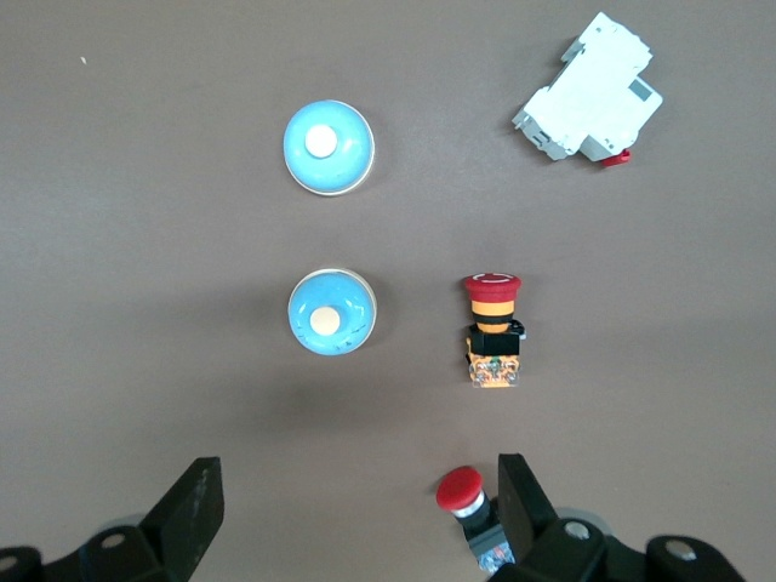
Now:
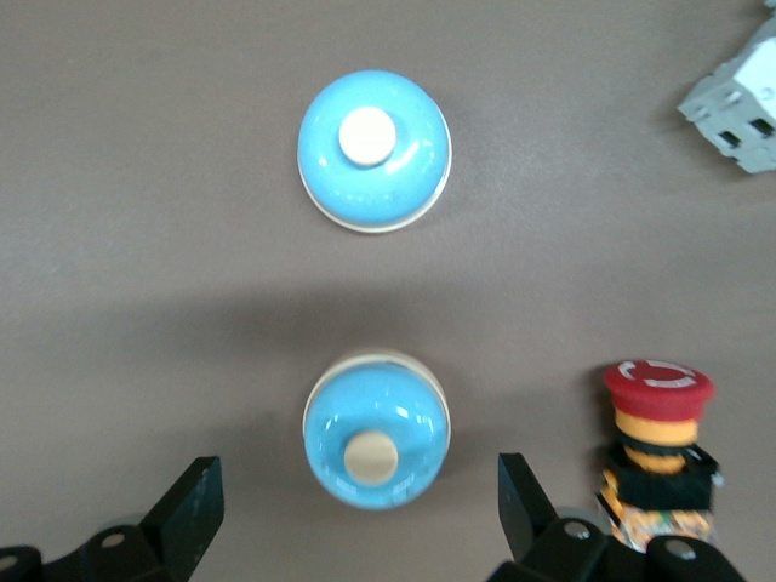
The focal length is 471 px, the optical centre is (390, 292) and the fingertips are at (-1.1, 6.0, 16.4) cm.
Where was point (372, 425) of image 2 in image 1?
[327, 304]
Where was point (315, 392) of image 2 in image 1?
[296, 288]
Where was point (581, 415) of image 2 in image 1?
[455, 307]
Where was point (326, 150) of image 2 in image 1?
[299, 147]
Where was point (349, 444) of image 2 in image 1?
[313, 314]
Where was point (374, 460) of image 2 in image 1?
[327, 322]
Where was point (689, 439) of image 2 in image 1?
[508, 313]
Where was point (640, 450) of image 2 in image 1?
[482, 321]
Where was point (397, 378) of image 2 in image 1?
[343, 281]
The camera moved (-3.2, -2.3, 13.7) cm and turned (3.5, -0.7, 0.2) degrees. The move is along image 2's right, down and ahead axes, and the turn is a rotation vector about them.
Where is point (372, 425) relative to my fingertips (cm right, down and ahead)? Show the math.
Same point in image 1: (327, 304)
Lens distortion: small
With the camera's turn undone = (327, 304) rotated by (-3.5, 0.7, -0.2) degrees = (333, 333)
Disparity in y = 333 - 425 = -92 px
Pixels from centre = 333 - 292 = 41 px
Depth = (focal length · move down - pixels from centre · move ahead) / disparity = (471 · (-2.3) - 41 · 13.7) / (-92) = (-1083.3 - 561.7) / (-92) = -1645 / (-92) = 17.9 cm
Right of the camera = (x - centre x) · depth / focal length = (372 - 390) · 17.9 / 471 = -0.7 cm
Down from the camera = (y - centre y) · depth / focal length = (425 - 292) · 17.9 / 471 = 5.1 cm
Offset = (right, down, depth) - fingertips = (-0.7, 5.1, 17.9) - (-1.1, 6.0, 16.4) = (0.4, -0.9, 1.5) cm
Would the fingertips close on that exact spot? no
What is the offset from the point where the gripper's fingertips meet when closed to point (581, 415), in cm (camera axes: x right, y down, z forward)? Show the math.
Same point in image 1: (455, 307)
Lens distortion: small
With the camera's turn undone = (455, 307) rotated by (-3.5, 0.7, -0.2) degrees = (461, 336)
Disparity in x = 461 - 581 = -120 px
Pixels from centre = 461 - 390 = 71 px
Depth = (focal length · move right - pixels from centre · move ahead) / disparity = (471 · (-3.2) - 71 · 13.7) / (-120) = (-1507.2 - 972.7) / (-120) = -2479.9 / (-120) = 20.7 cm
Right of the camera = (x - centre x) · depth / focal length = (581 - 390) · 20.7 / 471 = 8.4 cm
Down from the camera = (y - centre y) · depth / focal length = (415 - 292) · 20.7 / 471 = 5.4 cm
Offset = (right, down, depth) - fingertips = (8.4, 5.4, 20.7) - (-1.1, 6.0, 16.4) = (9.5, -0.6, 4.3) cm
Would the fingertips close on that exact spot? no
